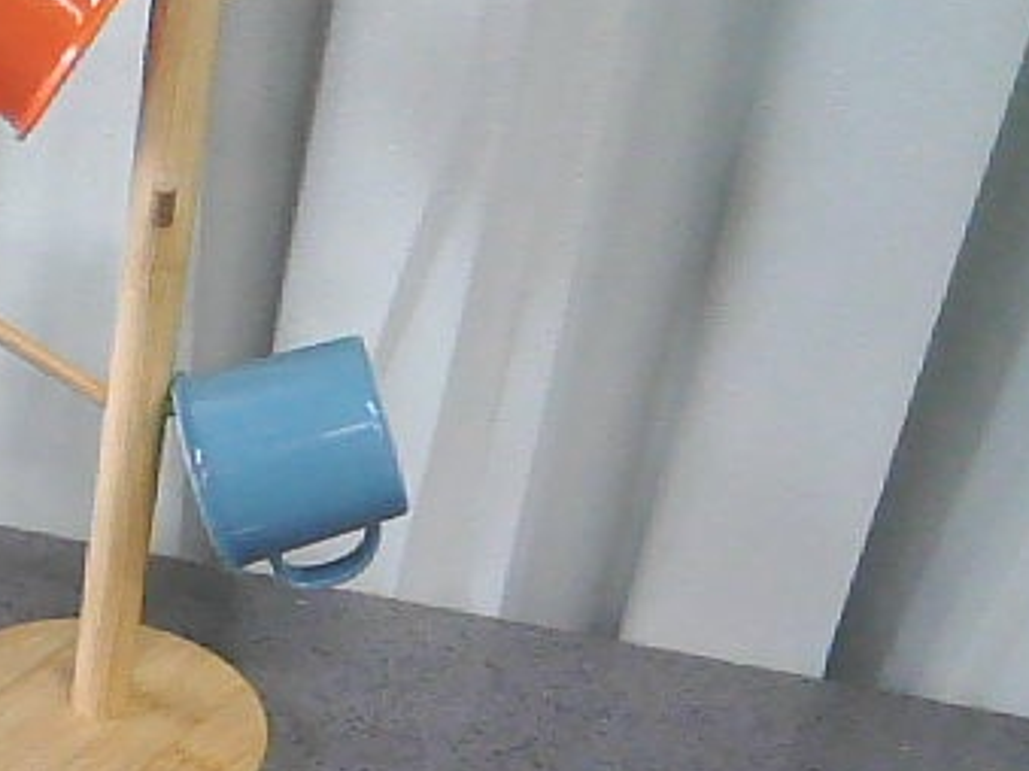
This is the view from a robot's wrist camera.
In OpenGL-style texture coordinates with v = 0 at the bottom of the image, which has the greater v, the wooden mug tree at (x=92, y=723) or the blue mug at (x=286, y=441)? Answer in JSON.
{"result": "the blue mug"}
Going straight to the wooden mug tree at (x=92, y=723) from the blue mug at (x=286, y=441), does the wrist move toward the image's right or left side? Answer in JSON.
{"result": "left"}
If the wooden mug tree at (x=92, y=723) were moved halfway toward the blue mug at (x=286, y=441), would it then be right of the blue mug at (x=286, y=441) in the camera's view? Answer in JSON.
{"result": "no"}
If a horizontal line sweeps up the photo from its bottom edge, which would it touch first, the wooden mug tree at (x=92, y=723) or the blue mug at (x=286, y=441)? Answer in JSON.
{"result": "the wooden mug tree"}
